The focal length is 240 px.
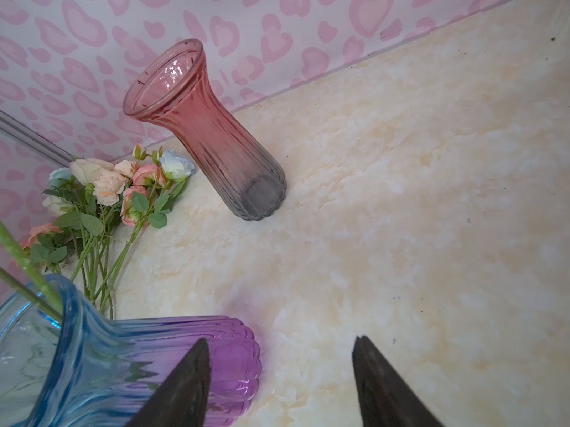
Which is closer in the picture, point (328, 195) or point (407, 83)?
point (328, 195)

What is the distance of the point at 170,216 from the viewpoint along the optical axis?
1.568 feet

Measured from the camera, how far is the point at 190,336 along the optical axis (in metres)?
0.213

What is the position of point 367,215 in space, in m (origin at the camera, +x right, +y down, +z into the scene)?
(0.108, 0.002, 0.318)

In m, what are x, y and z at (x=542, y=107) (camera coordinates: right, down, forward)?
(0.307, -0.119, 0.293)

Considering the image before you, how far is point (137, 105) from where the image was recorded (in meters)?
0.247

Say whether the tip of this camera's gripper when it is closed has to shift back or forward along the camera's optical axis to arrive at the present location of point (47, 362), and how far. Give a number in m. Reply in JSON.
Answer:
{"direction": "forward", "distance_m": 0.066}

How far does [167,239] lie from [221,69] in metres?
0.352

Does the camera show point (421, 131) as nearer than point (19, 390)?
No

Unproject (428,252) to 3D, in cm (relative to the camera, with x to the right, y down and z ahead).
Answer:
(15.9, 4.1, 27.1)

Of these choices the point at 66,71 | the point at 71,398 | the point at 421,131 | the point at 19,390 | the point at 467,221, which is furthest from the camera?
the point at 66,71

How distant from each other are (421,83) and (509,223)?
236mm

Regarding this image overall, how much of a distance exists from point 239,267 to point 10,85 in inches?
27.43

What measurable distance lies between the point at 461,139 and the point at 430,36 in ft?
0.725

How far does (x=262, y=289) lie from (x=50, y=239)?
1.913 feet

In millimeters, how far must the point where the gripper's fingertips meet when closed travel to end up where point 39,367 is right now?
182

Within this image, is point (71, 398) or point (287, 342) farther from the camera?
point (287, 342)

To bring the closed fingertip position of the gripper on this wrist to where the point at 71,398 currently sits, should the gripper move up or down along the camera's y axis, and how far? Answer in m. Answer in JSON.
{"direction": "down", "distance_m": 0.035}

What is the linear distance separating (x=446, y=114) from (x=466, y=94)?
1.52 inches

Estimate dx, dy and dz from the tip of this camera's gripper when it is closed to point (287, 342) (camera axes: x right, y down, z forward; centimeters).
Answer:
(0.6, 9.3, 19.2)

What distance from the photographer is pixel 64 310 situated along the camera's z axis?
0.124 meters

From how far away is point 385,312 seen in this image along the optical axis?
0.261 metres

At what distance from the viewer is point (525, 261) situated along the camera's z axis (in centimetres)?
23.5

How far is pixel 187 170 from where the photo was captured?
1.594ft

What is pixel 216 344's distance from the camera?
234 mm

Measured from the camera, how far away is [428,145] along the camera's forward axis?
0.328 m

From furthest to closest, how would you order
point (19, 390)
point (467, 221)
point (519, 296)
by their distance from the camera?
1. point (467, 221)
2. point (519, 296)
3. point (19, 390)
